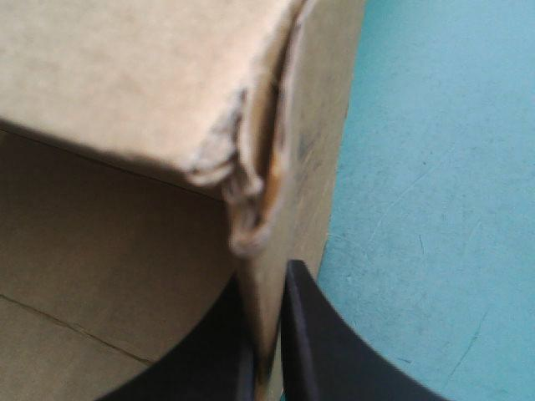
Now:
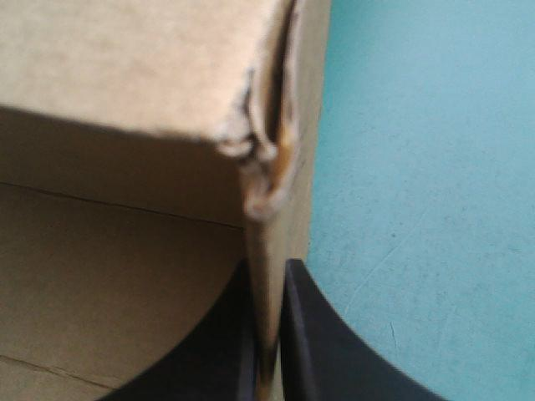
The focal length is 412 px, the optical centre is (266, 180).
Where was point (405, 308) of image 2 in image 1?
[433, 223]
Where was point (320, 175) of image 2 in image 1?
[356, 112]
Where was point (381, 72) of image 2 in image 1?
[416, 21]
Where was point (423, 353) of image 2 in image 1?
[449, 260]
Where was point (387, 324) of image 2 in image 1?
[416, 236]
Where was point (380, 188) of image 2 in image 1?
[413, 123]
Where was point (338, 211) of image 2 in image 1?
[372, 142]
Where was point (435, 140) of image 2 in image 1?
[466, 82]
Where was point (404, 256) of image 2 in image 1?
[433, 181]
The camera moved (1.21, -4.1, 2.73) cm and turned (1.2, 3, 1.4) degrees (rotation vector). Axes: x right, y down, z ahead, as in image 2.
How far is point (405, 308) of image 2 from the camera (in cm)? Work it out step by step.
In image 1: (433, 223)
Lens distortion: small
With the camera's turn undone = (433, 223) rotated by (-1.2, -3, -1.4) degrees = (410, 227)
Parallax in y = 227 − 308 = -81 px
Pixels from centre = 227 − 180 = 47 px
Depth = (focal length × move down − pixels from centre × move ahead) ÷ parallax = (412 × (-4.1) − 47 × 2.73) ÷ (-81) = (-1689.2 − 128.31) ÷ (-81) = -1817.51 ÷ (-81) = 22.4 cm
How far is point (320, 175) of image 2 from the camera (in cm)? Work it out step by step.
In image 1: (356, 112)
Lens distortion: small
With the camera's turn undone = (356, 112) rotated by (-1.2, -3, -1.4) degrees = (332, 120)
Parallax in y = 120 − 175 = -55 px
Pixels from centre = 120 − 180 = -60 px
Depth = (focal length × move down − pixels from centre × move ahead) ÷ parallax = (412 × (-4.1) − (-60) × 2.73) ÷ (-55) = (-1689.2 − (-163.8)) ÷ (-55) = -1525.4 ÷ (-55) = 27.7 cm
